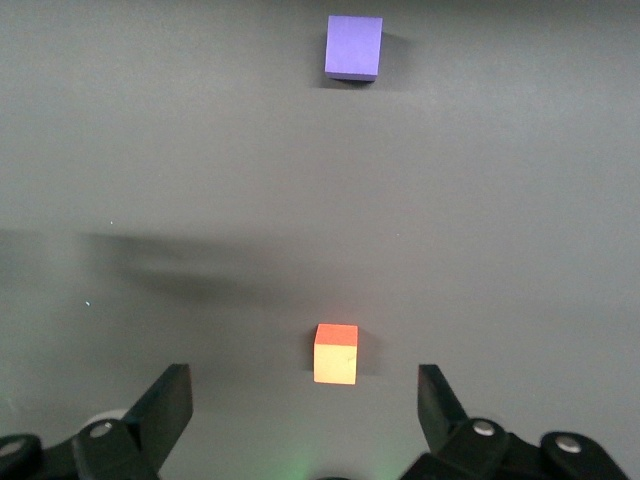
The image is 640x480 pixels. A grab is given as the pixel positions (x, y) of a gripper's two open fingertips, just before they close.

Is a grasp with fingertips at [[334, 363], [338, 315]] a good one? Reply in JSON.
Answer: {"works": false, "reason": "finger_hits_object"}

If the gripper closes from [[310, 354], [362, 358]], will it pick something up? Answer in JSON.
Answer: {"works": true}

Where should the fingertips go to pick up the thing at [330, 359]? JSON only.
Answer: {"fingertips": [[310, 351], [362, 354]]}

